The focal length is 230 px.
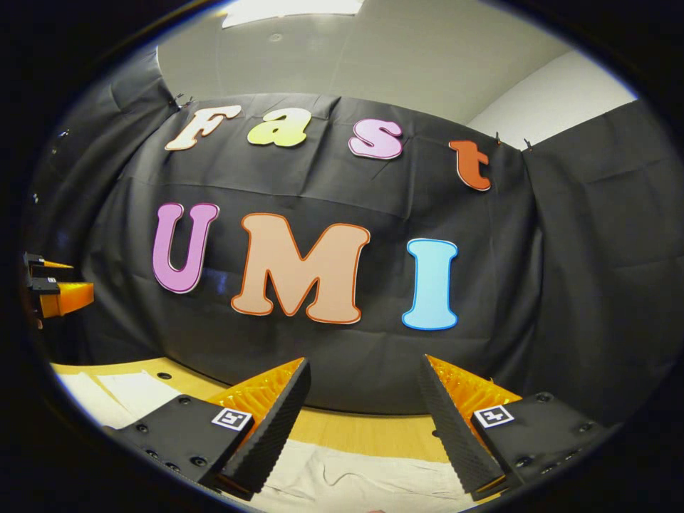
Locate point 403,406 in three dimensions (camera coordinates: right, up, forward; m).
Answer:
(0.159, -0.474, 0.490)

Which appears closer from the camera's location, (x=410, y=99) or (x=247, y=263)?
(x=247, y=263)

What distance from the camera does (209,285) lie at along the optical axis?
1.894 feet

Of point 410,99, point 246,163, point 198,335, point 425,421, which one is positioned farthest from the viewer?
point 410,99

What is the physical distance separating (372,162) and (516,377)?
0.96 meters

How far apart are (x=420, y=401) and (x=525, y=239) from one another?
730 millimetres

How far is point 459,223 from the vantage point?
64.9 centimetres

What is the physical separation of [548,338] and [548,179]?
2.463 ft

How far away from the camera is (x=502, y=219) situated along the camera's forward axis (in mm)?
670

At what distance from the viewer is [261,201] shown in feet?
2.06

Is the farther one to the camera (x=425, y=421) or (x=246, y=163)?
(x=246, y=163)

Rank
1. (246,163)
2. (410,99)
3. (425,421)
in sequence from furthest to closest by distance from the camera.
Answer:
1. (410,99)
2. (246,163)
3. (425,421)

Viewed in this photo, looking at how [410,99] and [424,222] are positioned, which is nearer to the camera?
[424,222]

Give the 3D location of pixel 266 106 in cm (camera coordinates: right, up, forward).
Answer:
(-33.3, 70.6, 72.0)

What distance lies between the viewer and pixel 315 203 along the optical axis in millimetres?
627

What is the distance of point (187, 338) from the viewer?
557 millimetres

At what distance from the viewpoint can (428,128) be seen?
0.74 meters

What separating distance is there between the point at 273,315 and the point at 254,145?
25.35 inches

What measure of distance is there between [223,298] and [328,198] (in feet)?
1.43

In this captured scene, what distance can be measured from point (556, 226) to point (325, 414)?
43.20 inches

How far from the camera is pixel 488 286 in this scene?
1.921ft

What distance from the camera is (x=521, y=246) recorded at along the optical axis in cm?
63.5

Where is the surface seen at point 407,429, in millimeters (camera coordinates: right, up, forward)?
(162, -531, 429)
